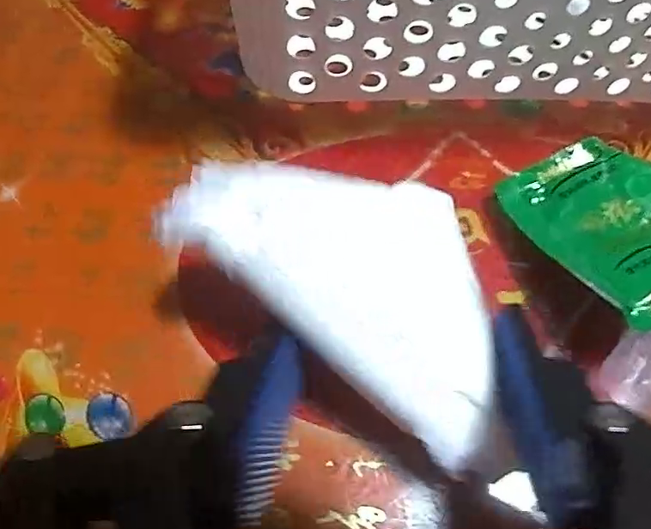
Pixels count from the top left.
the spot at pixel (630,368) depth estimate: 134 mm
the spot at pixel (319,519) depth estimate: 124 mm
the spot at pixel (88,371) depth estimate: 142 mm
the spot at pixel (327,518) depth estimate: 124 mm
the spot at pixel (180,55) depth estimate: 215 mm
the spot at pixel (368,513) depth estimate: 125 mm
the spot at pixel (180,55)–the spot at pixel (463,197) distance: 137 mm
